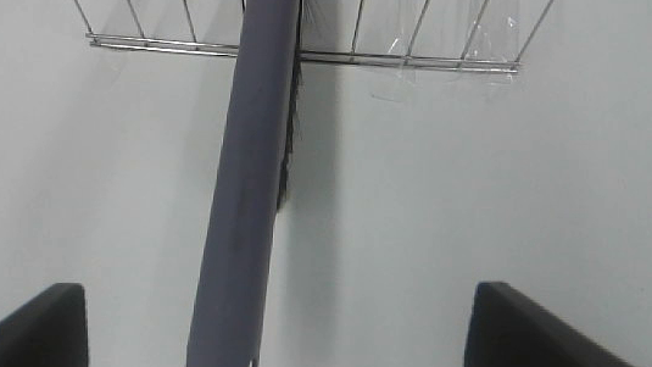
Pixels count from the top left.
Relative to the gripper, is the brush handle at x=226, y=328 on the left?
yes

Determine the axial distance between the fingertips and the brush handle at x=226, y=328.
0.095 metres

